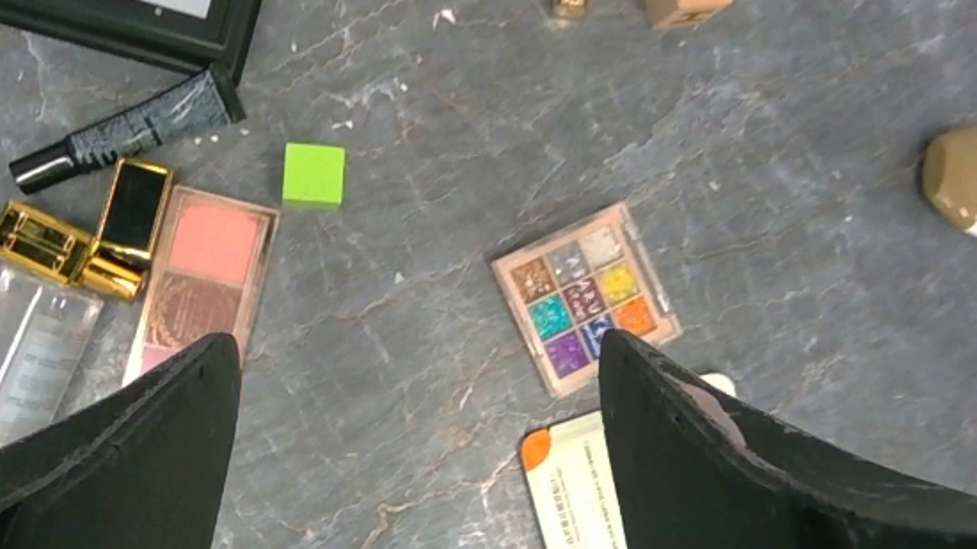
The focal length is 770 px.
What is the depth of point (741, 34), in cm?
39.9
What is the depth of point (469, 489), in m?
0.35
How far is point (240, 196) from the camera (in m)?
0.34
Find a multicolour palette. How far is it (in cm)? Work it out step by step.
Pixel: (578, 279)
Edges: (521, 332), (653, 270)
Size in pixels = √((653 − 521)² + (332 − 270)²) = 146 px
True size ≈ 7.2 cm
Depth = focal length × true size ÷ size in pixels = 770 × 7.2 ÷ 146 = 38.0 cm
